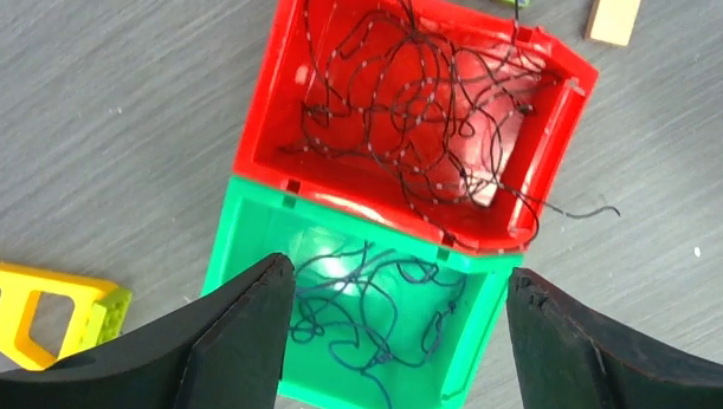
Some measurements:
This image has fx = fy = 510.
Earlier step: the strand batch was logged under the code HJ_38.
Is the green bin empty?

No, there are bluish strands inside it.

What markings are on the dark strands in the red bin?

Small pale specks

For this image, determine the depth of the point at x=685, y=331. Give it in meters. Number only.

0.348

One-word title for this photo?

Strands

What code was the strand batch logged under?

The strand batch was logged under HJ_38.

